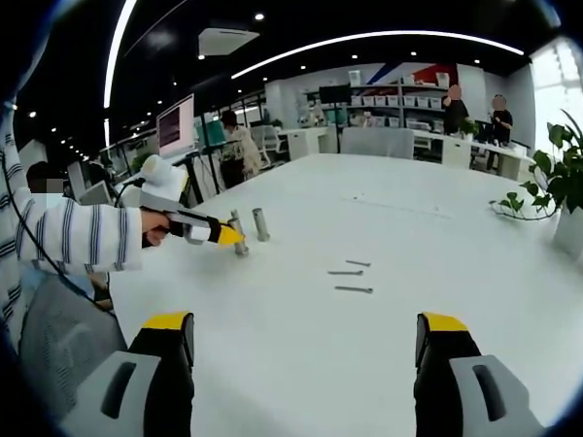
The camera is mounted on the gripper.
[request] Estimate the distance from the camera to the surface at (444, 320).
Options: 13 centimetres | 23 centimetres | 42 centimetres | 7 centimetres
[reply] 7 centimetres
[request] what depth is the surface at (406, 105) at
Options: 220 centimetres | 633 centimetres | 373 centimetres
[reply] 373 centimetres
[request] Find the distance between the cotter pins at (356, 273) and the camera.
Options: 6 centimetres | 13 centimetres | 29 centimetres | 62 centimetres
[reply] 29 centimetres
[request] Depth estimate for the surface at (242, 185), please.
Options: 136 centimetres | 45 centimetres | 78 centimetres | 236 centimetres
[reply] 78 centimetres
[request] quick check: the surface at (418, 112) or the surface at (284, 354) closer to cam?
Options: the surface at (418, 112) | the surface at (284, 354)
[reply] the surface at (284, 354)
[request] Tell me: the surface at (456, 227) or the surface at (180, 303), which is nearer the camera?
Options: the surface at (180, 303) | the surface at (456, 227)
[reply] the surface at (180, 303)
